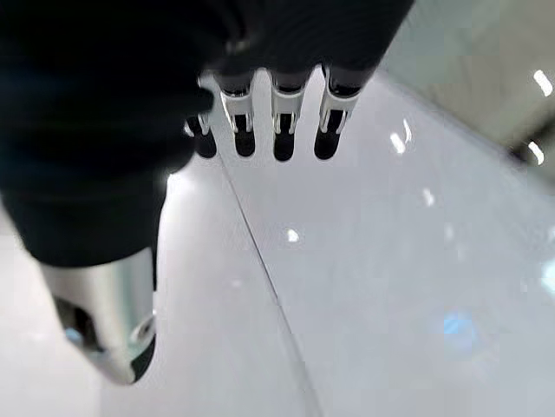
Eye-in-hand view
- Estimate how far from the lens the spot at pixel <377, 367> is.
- Around 60.1 cm
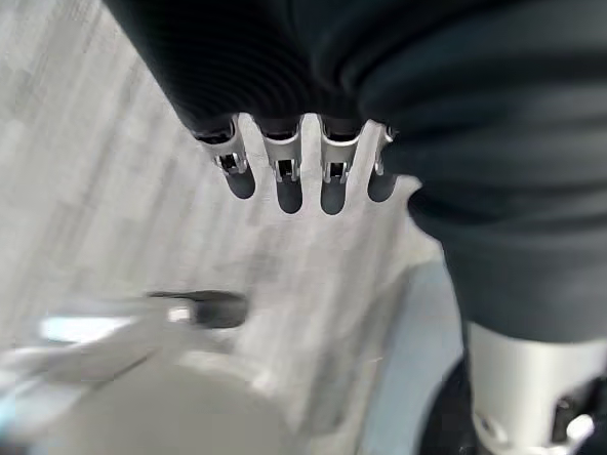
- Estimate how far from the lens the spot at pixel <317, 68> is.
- Around 6.7 cm
